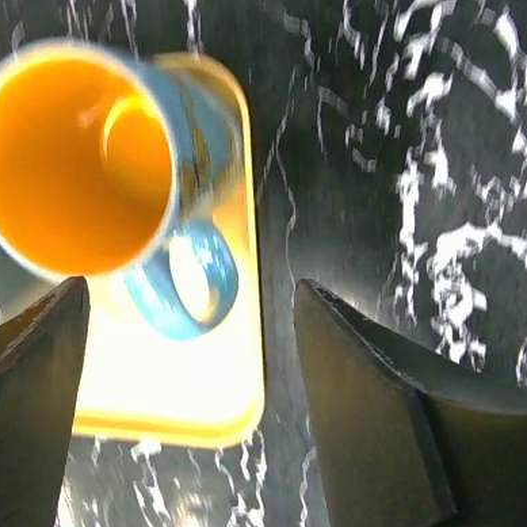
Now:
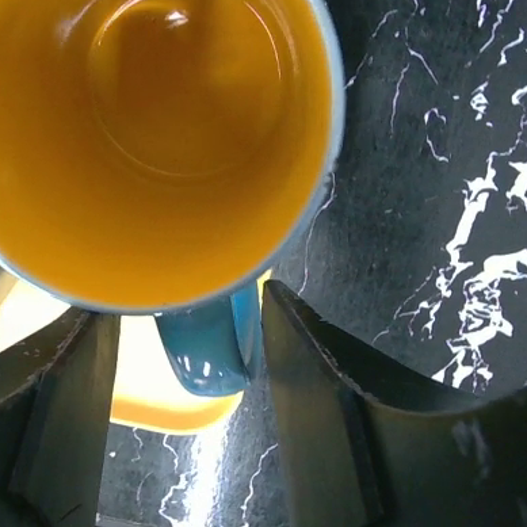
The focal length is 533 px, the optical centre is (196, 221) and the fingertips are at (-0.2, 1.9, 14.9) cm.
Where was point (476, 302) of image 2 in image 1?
[443, 281]
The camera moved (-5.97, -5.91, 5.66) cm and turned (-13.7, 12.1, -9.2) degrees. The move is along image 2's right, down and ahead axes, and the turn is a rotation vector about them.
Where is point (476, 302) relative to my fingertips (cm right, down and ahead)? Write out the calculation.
Match in image 1: (443, 281)
Lens distortion: small
With the camera's turn undone = (443, 281) rotated by (13.7, -12.1, 9.2) degrees = (314, 181)
Disparity in x = 314 - 476 = -162 px
Pixels from centre = 314 - 196 = 118 px
Depth = (focal length * move right - pixels from centre * move ahead) / disparity = (533 * (-5.97) - 118 * 5.66) / (-162) = (-3182.01 - 667.88) / (-162) = -3849.89 / (-162) = 23.8 cm
Right of the camera = (x - centre x) * depth / focal length = (476 - 196) * 23.8 / 533 = 12.5 cm
Down from the camera = (y - centre y) * depth / focal length = (302 - 221) * 23.8 / 533 = 3.6 cm
From the fingertips = (right, down, depth) - fingertips = (12.5, 3.6, 23.8) - (-0.2, 1.9, 14.9) = (12.7, 1.7, 8.9) cm
Between the fingers? no
